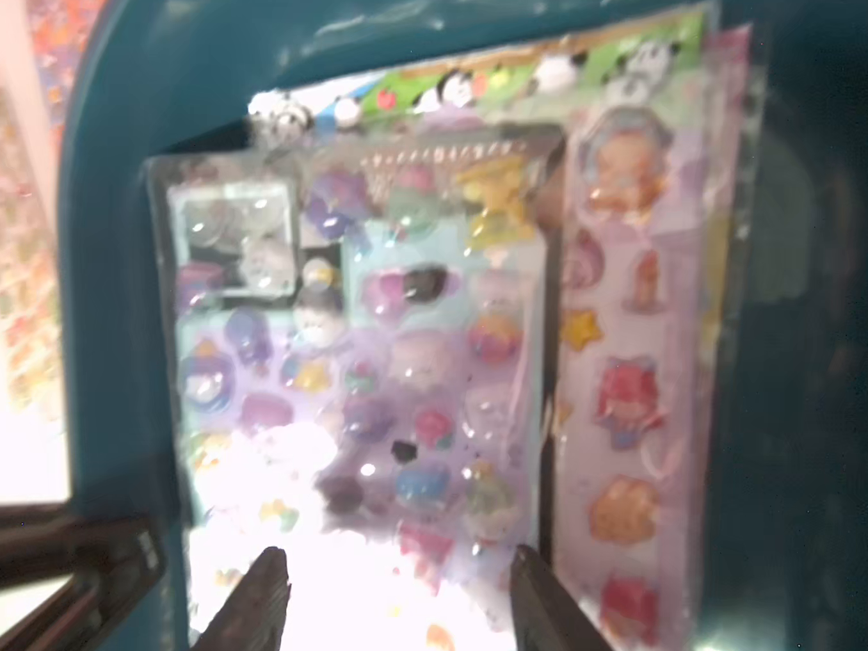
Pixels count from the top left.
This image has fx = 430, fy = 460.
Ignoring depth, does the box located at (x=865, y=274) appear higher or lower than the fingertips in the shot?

Higher.

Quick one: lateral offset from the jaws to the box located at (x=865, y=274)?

Right: 8.7 cm.

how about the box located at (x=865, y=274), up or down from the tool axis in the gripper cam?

Up.

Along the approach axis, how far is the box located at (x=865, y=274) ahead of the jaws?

1.4 cm.

